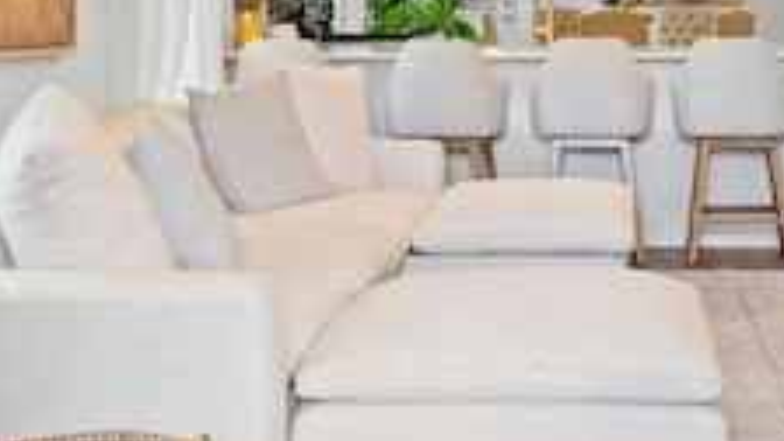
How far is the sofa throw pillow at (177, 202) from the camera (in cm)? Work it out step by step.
Endpoints: (147, 116), (218, 270)
Actual span ≈ 37.9 cm
Span in the image = √((218 - 147)² + (270 - 116)²) = 170 px
Focal length ≈ 1520 px
Depth = focal length × actual span / span in the image = 1520 × 37.9 / 170 = 338.9 cm
